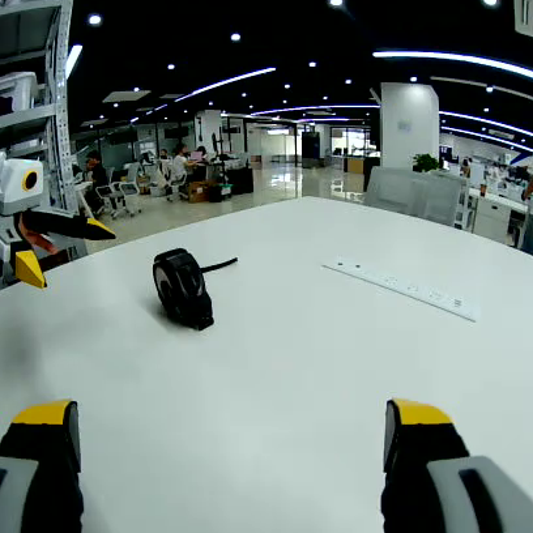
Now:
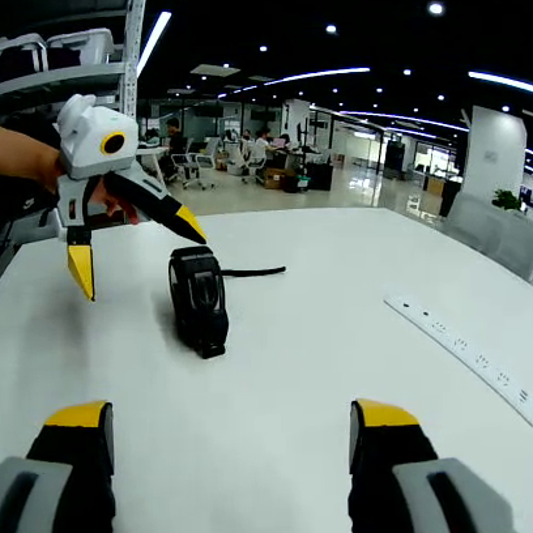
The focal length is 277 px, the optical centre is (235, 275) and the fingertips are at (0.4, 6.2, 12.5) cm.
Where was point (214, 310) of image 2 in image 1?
[199, 293]
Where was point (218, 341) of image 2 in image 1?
[207, 314]
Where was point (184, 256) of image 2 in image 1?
[168, 257]
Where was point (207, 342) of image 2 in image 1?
[200, 318]
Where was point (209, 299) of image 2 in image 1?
[196, 284]
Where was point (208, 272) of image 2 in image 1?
[187, 265]
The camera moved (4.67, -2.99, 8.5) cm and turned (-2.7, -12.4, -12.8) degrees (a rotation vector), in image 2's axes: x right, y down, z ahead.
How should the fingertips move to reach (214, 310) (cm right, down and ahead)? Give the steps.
Same point in image 1: (199, 293)
Lens distortion: small
With the camera's turn undone = (199, 293) rotated by (2.7, 12.4, 12.8) degrees = (257, 278)
Disparity in x = 257 - 214 = 43 px
Pixels from centre = 257 - 235 = 22 px
Depth = (focal length * move right - pixels from centre * move ahead) / disparity = (277 * 4.67 - 22 * 8.5) / 43 = (1293.59 - 187) / 43 = 1106.59 / 43 = 25.7 cm
Right of the camera = (x - centre x) * depth / focal length = (214 - 235) * 25.7 / 277 = -1.9 cm
Down from the camera = (y - centre y) * depth / focal length = (310 - 275) * 25.7 / 277 = 3.2 cm
Offset = (right, down, depth) - fingertips = (-1.9, 3.2, 25.7) - (0.4, 6.2, 12.5) = (-2.3, -3.0, 13.2) cm
Would the fingertips close on that exact spot? no
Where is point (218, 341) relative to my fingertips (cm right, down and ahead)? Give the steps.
Same point in image 1: (207, 314)
Lens distortion: small
With the camera's turn undone = (207, 314) rotated by (2.7, 12.4, 12.8) degrees = (260, 300)
Disparity in x = 260 - 218 = 42 px
Pixels from centre = 260 - 235 = 25 px
Depth = (focal length * move right - pixels from centre * move ahead) / disparity = (277 * 4.67 - 25 * 8.5) / 42 = (1293.59 - 212.5) / 42 = 1081.09 / 42 = 25.7 cm
Right of the camera = (x - centre x) * depth / focal length = (218 - 235) * 25.7 / 277 = -1.6 cm
Down from the camera = (y - centre y) * depth / focal length = (341 - 275) * 25.7 / 277 = 6.1 cm
Offset = (right, down, depth) - fingertips = (-1.6, 6.1, 25.7) - (0.4, 6.2, 12.5) = (-2.0, -0.1, 13.2) cm
Would the fingertips close on that exact spot? no
